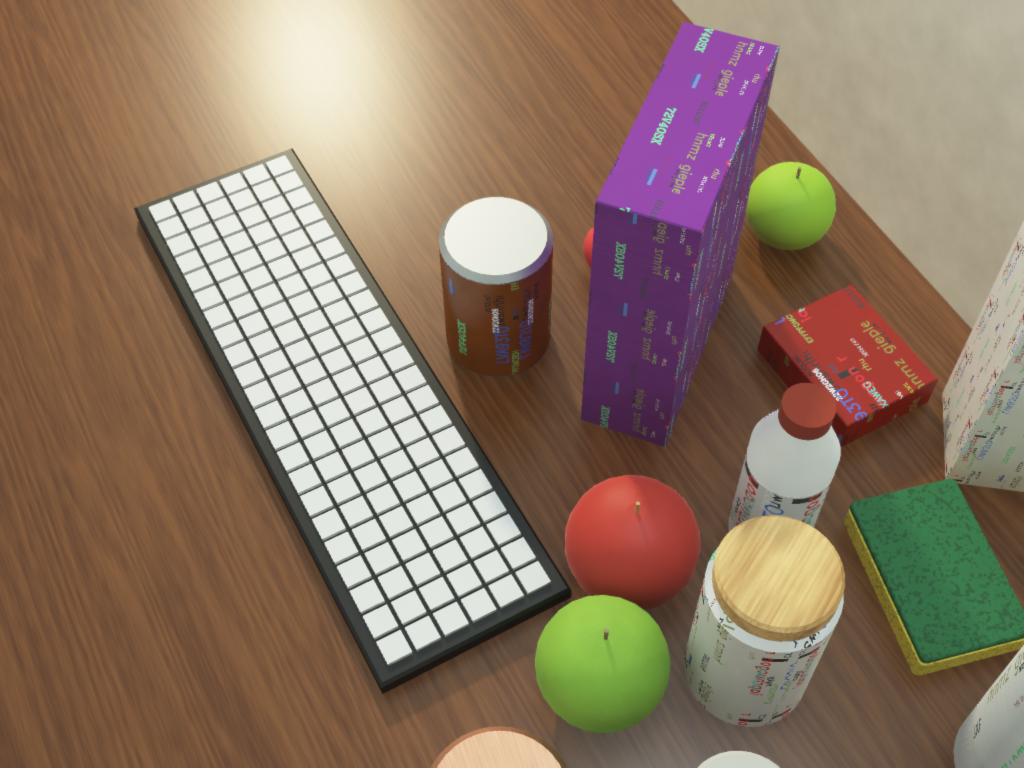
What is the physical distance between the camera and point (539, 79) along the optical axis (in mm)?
1079

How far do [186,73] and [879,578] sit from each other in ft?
2.257

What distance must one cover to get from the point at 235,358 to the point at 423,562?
207 mm

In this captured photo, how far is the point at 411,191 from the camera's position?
100.8cm

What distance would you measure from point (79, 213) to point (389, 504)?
0.367m

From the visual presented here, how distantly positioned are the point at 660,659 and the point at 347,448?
25.6cm

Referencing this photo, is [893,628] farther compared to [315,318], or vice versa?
[315,318]

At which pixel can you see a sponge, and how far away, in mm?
[936,576], 790 mm

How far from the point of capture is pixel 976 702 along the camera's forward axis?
2.530 ft

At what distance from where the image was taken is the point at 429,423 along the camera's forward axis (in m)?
0.866

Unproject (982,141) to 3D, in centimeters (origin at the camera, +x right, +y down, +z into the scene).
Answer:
(47.8, -24.6, 132.1)

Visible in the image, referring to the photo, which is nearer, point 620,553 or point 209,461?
point 620,553

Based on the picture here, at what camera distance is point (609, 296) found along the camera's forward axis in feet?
2.520

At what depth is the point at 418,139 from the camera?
1040 millimetres

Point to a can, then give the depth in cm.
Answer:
(497,285), 82.0 cm

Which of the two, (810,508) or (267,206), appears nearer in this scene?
(810,508)

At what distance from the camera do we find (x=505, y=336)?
86.5 cm

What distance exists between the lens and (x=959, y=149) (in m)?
1.358

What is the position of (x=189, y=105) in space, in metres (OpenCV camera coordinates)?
(-0.264, -0.228, 1.064)
